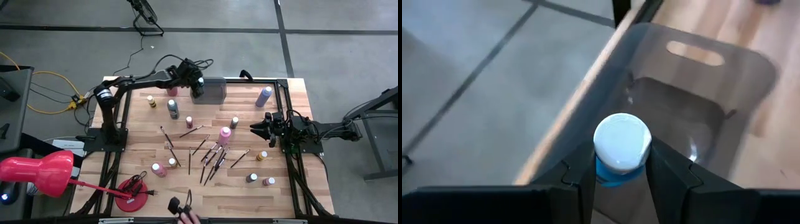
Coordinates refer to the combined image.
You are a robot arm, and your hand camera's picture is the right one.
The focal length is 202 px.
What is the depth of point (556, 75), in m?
1.36
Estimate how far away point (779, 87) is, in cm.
23.8
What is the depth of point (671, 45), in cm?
28.8
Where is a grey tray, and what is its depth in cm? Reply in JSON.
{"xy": [712, 93], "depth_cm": 24.8}
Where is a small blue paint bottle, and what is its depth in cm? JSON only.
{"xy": [621, 149], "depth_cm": 8.9}
